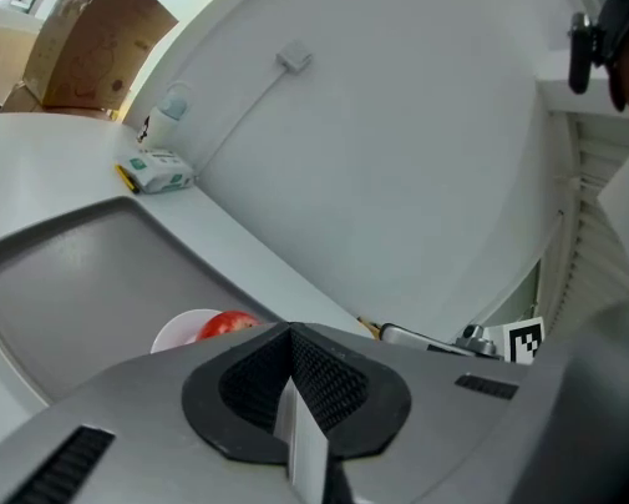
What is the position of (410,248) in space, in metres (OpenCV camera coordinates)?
(0.419, -0.009, 0.797)

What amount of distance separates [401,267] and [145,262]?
898 millimetres

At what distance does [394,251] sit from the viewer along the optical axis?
0.789m

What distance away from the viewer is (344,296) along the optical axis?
2.825 ft

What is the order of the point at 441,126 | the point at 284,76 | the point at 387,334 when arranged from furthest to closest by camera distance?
the point at 441,126
the point at 284,76
the point at 387,334

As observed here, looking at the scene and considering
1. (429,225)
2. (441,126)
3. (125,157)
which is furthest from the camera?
(429,225)

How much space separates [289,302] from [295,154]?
451mm

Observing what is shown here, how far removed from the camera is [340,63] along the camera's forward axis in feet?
1.416

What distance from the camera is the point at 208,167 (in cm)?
52.4

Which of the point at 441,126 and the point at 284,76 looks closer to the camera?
the point at 284,76

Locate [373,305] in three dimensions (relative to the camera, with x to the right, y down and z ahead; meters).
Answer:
(0.290, 0.261, 0.918)

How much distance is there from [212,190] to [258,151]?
0.685 ft

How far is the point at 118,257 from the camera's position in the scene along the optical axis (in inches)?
6.38

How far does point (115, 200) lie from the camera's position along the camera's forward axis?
0.179 metres

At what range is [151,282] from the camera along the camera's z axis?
188mm

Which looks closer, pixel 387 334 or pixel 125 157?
pixel 387 334

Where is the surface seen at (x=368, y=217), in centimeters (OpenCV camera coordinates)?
(20.2, -12.6, 69.6)

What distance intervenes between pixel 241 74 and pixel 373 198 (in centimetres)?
61.4

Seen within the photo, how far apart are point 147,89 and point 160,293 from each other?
27.51 inches

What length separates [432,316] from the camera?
106.6 centimetres

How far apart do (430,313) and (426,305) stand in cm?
10.4

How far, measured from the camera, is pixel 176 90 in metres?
0.278

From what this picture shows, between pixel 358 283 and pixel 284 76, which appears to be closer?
pixel 284 76
